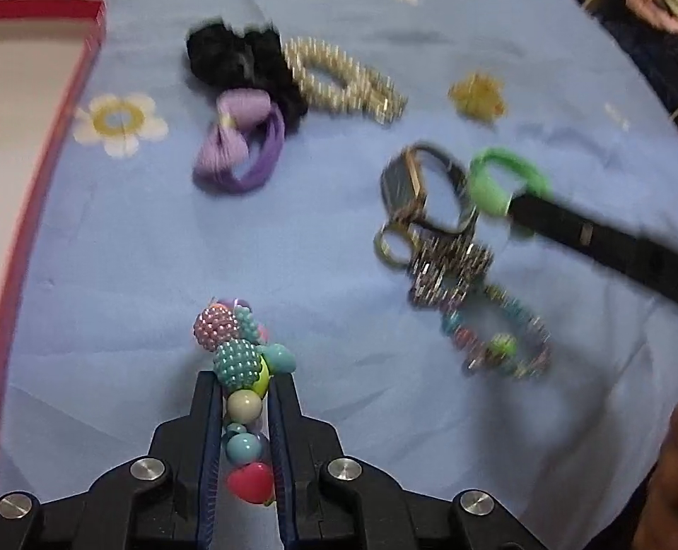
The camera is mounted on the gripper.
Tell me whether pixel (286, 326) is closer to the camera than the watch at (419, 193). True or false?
True.
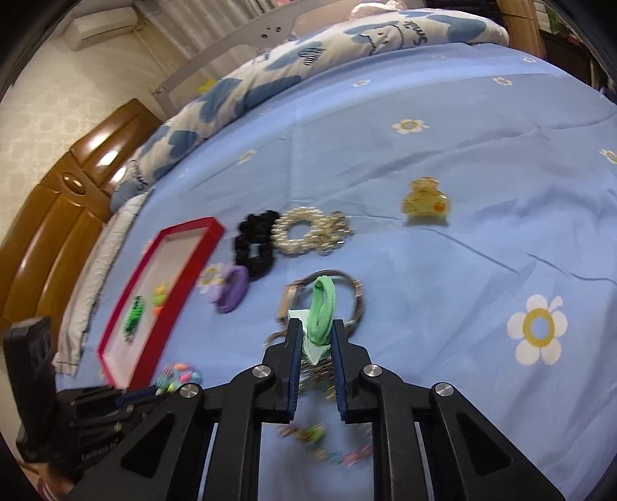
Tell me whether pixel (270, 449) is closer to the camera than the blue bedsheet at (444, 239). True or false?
True.
